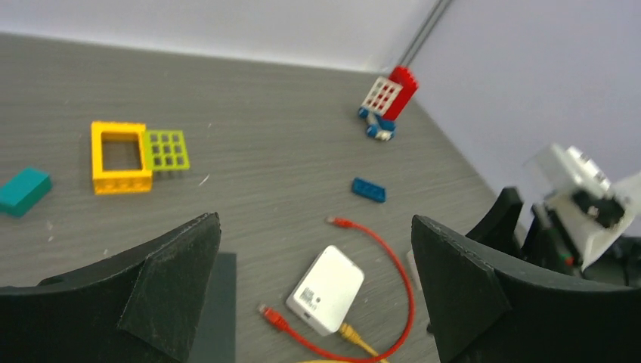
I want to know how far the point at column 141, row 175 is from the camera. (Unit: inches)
~16.1 inches

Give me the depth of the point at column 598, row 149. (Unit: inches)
~26.0 inches

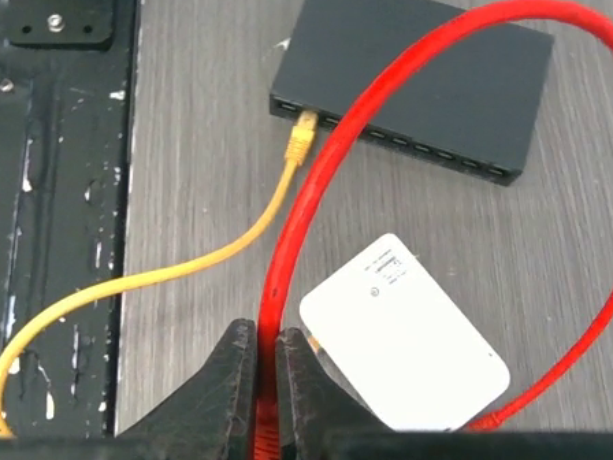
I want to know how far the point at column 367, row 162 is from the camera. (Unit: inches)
~14.8 inches

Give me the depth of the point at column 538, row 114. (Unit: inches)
~15.5 inches

